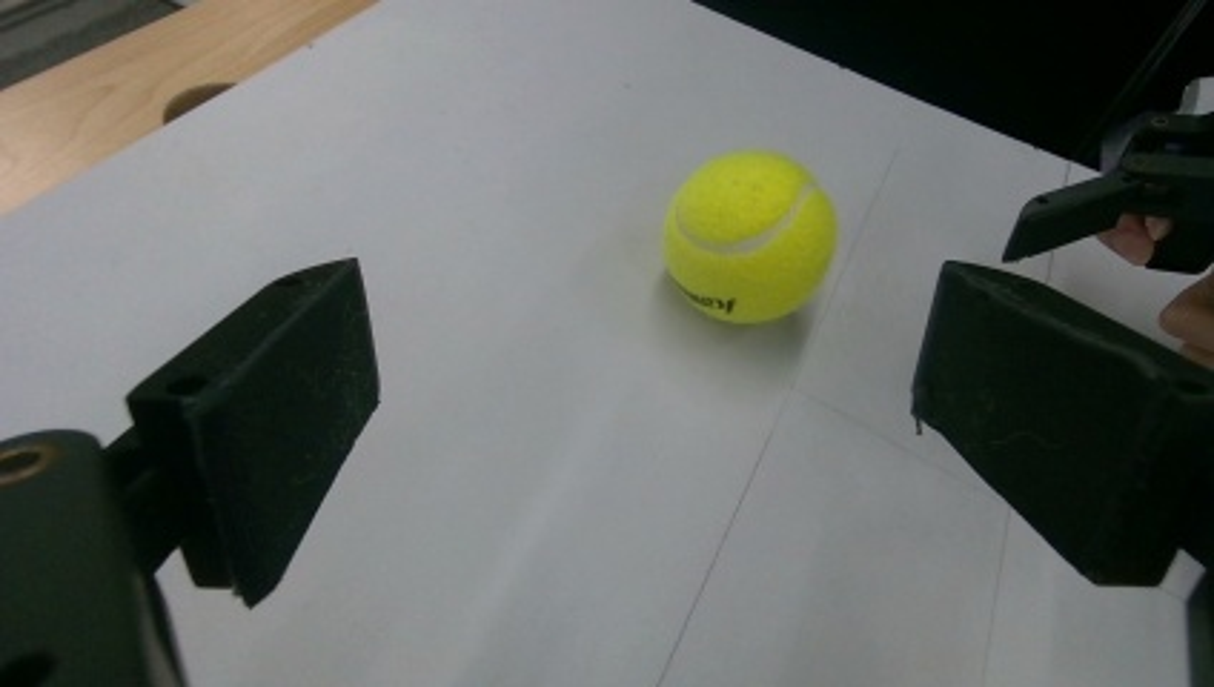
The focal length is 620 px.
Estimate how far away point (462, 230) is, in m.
0.271
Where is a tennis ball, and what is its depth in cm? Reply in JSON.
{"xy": [751, 236], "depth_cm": 21.6}
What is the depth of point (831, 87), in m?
0.381
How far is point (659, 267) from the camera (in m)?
0.277
